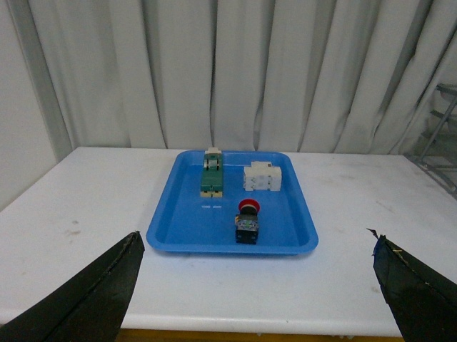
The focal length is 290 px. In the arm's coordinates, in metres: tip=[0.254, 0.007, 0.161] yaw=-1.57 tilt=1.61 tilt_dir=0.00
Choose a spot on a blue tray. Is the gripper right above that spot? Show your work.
Blue tray: pixel (189, 224)
Spot straight below the gripper: below the picture
Offset right in the picture ≈ -0.070 m
Offset up in the picture ≈ 0.324 m
Picture right, in the arm's axes = (cos(yaw), sin(yaw)) = (cos(-1.57), sin(-1.57)) = (0.001, -1.000)
Picture up, in the arm's axes = (-sin(yaw), cos(yaw)) = (1.000, 0.001)
Move = offset right · picture right + offset up · picture up = -0.070 · (0.001, -1.000) + 0.324 · (1.000, 0.001) = (0.324, 0.070) m
New position = tip + move = (0.254, 0.007) + (0.324, 0.070) = (0.578, 0.077) m
Distance to move = √(0.324² + 0.070²) = 0.331 m
Lined up (within 0.02 m)? 0.331 ≥ 0.02, so no
